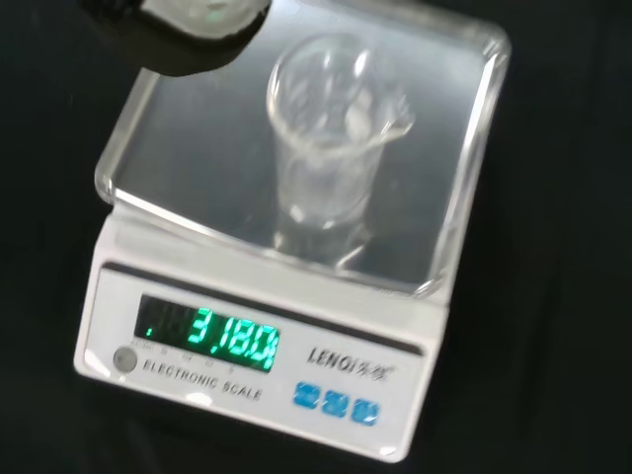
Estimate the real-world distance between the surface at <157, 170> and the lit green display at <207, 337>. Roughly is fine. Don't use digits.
nine centimetres
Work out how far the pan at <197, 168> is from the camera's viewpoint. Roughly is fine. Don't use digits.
thirty-three centimetres
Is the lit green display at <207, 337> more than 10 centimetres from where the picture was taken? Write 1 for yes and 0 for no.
1
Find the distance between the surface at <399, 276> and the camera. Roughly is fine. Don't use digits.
thirty-one centimetres
